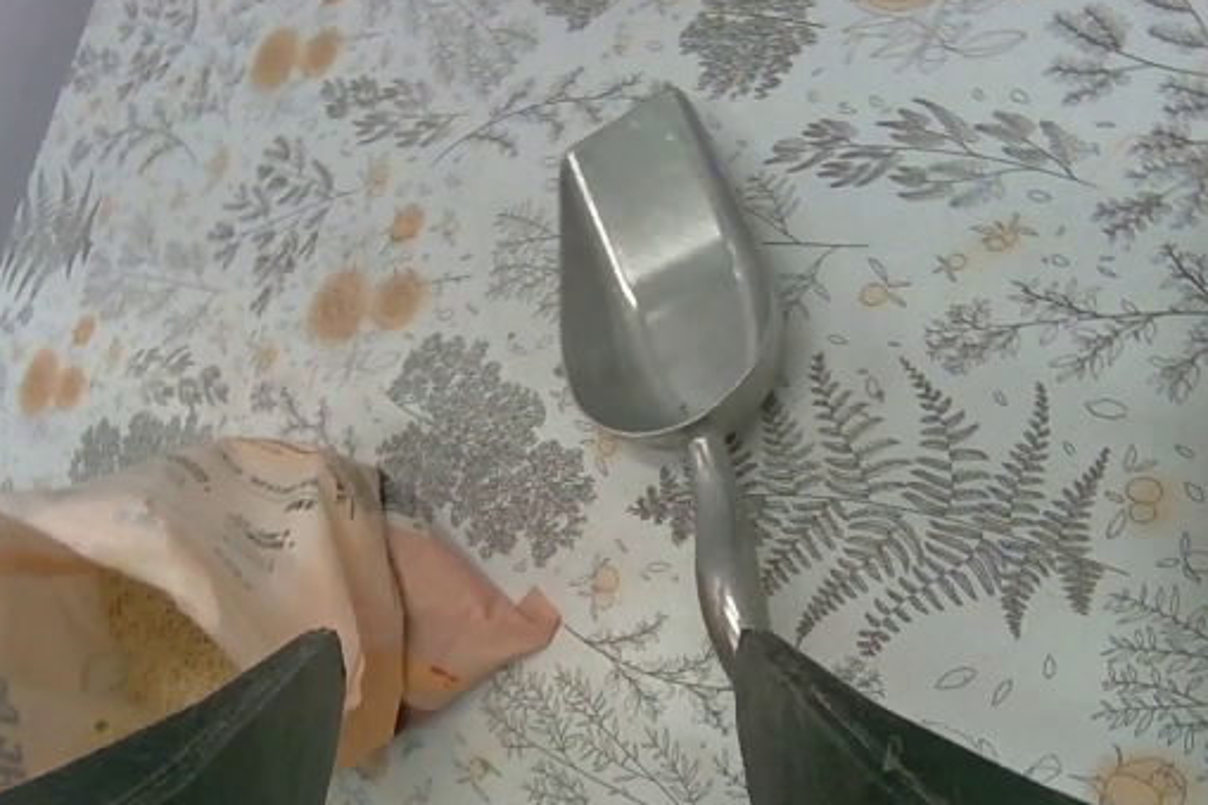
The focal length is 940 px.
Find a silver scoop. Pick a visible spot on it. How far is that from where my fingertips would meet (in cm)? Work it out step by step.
Where the fingertips would meet: at (537, 650), depth ≈ 14.9 cm
Silver scoop: at (670, 305), depth ≈ 35.8 cm
Ahead = object depth − fingertip depth = 35.8 − 14.9 = 20.9 cm
Right of the fingertips ≈ 4.9 cm
Down from the fingertips ≈ -10.6 cm
Total distance = √(ahead² + right² + down²) = √(20.9² + 4.9² + (-10.6)²) = 23.9 cm
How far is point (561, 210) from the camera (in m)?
0.37
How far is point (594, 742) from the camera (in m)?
0.35
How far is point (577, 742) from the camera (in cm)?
35.3
